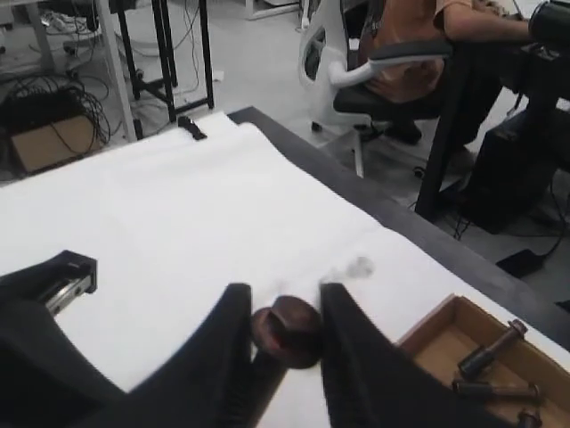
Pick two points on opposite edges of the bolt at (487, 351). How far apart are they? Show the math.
Physical size ≈ 8.1 cm
Edges: (461, 375), (521, 322)
Size in the image = √((521 − 461)² + (375 − 322)²) = 80 px
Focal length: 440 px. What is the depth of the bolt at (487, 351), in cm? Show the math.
Depth = focal length × physical size ÷ size in the image = 440 × 8.1 ÷ 80 = 44.5 cm
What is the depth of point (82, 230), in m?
0.60
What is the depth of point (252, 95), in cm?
252.8
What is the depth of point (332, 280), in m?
0.55
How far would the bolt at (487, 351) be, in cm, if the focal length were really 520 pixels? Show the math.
Depth = focal length × physical size ÷ size in the image = 520 × 8.1 ÷ 80 = 52.6 cm
